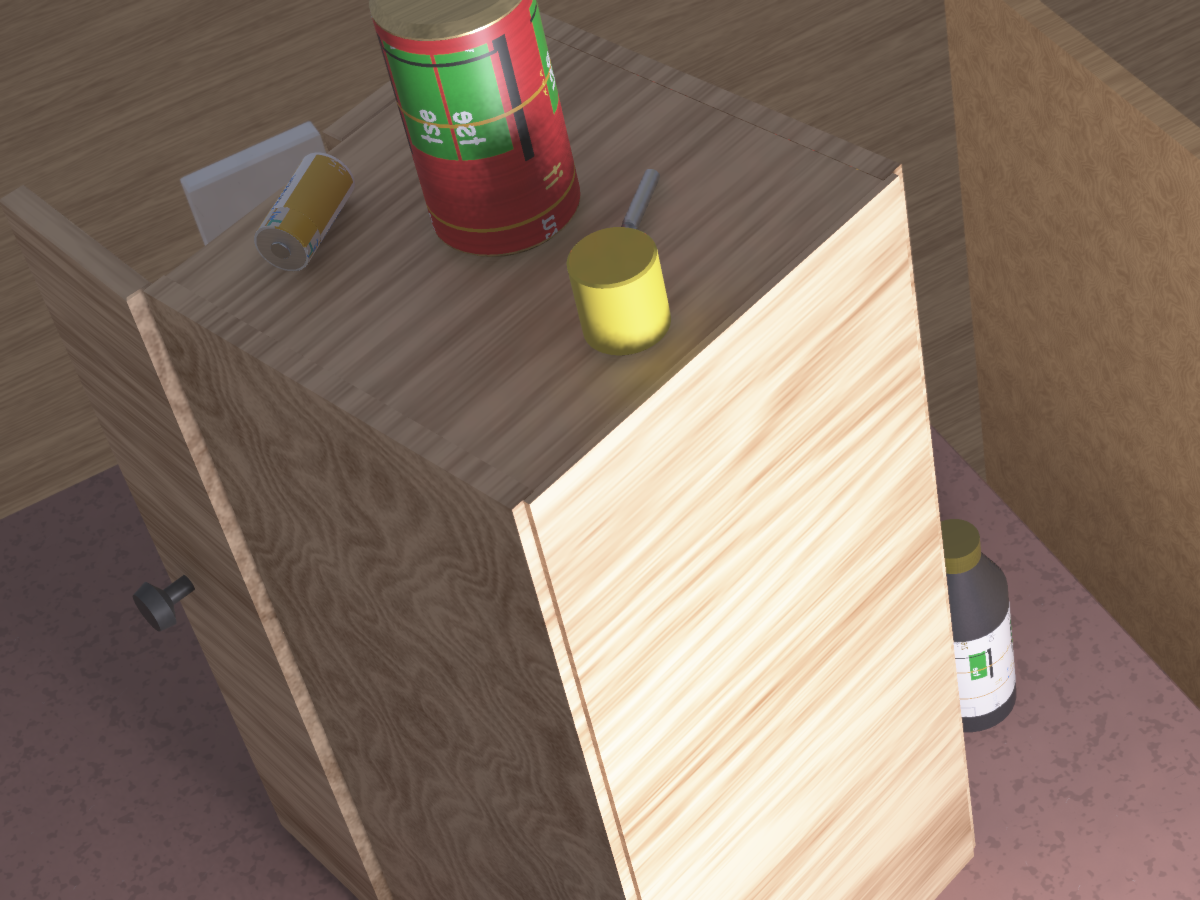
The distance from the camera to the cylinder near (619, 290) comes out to 3.1 feet.
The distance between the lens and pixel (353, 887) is 4.7 feet.
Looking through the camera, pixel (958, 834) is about 4.4 feet away.
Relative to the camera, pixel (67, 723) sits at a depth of 5.1 feet.
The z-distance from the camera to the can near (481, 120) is 3.2 feet.
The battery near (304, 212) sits 3.4 feet from the camera.
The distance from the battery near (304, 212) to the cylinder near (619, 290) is 0.5 feet.
